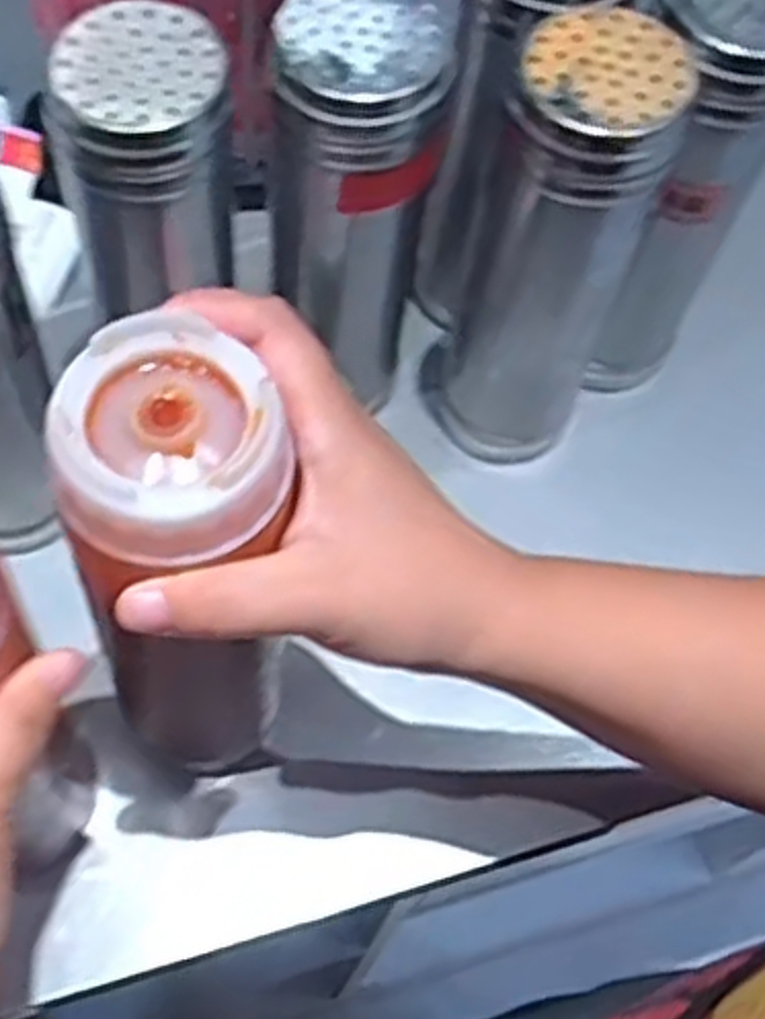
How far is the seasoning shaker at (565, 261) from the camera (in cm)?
49.1
